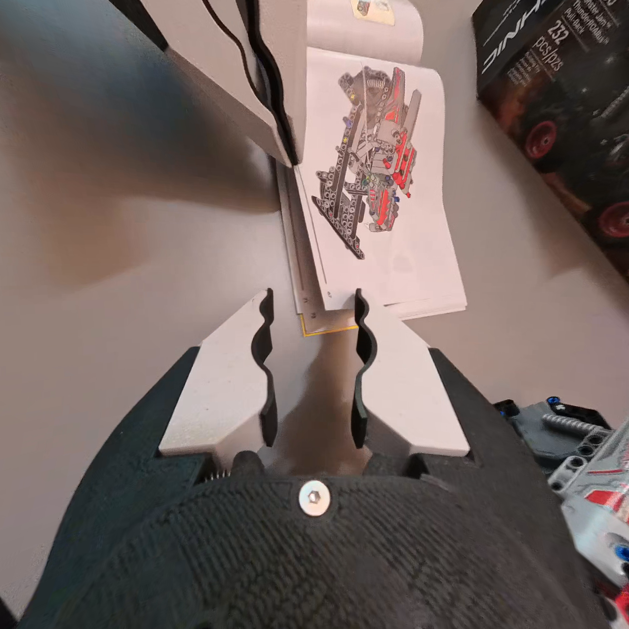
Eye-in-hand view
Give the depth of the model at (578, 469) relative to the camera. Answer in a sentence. As far as I can tell, the model at (578, 469) is 123 millimetres from the camera.
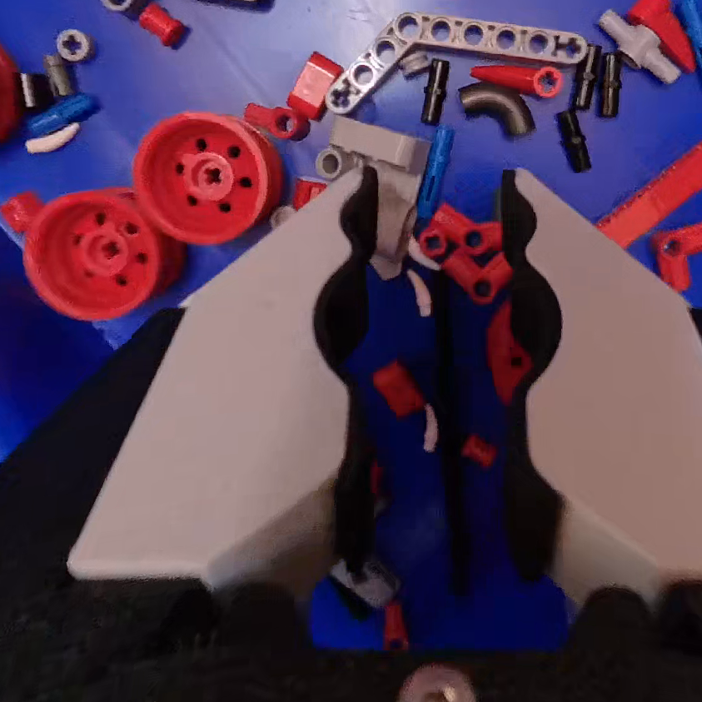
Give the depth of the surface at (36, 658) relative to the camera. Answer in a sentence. As far as I can tell, the surface at (36, 658) is 66 millimetres from the camera.
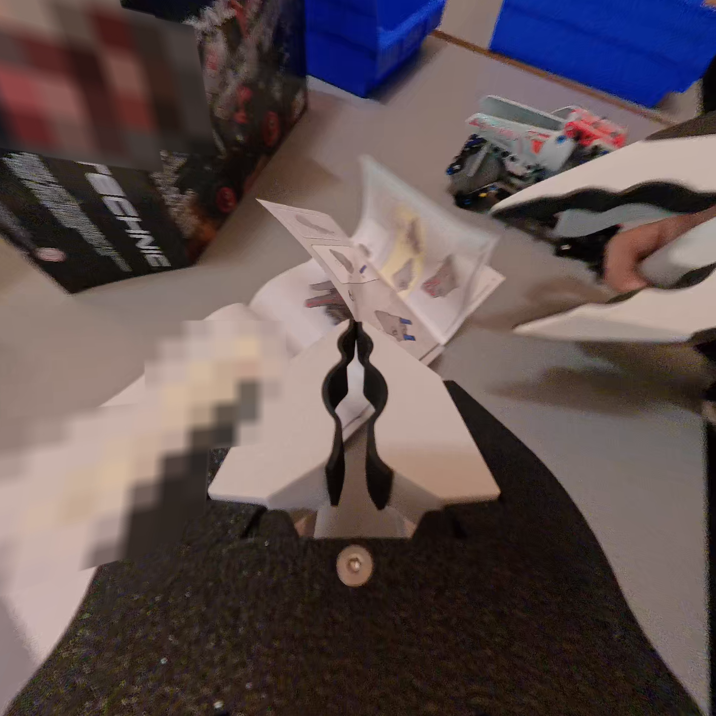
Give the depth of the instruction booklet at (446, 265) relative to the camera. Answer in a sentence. As far as I can tell, the instruction booklet at (446, 265) is 228 millimetres from the camera.
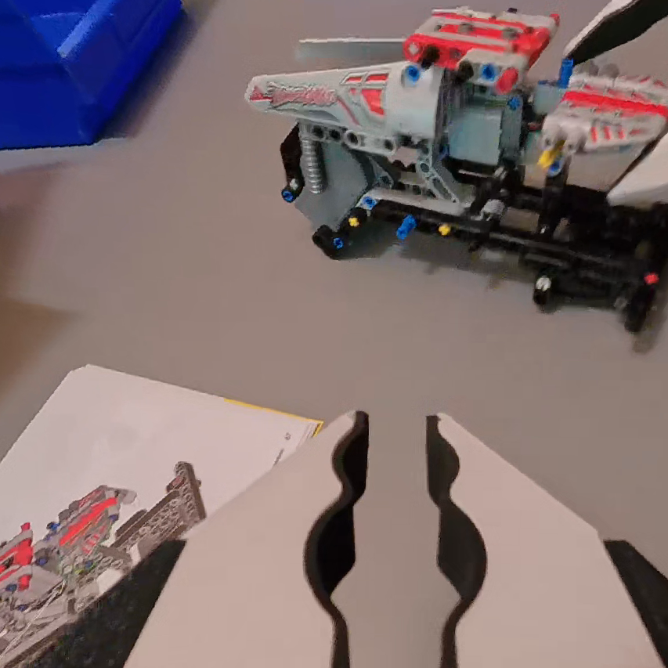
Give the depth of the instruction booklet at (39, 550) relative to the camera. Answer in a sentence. As far as I can tell, the instruction booklet at (39, 550) is 245 millimetres from the camera.
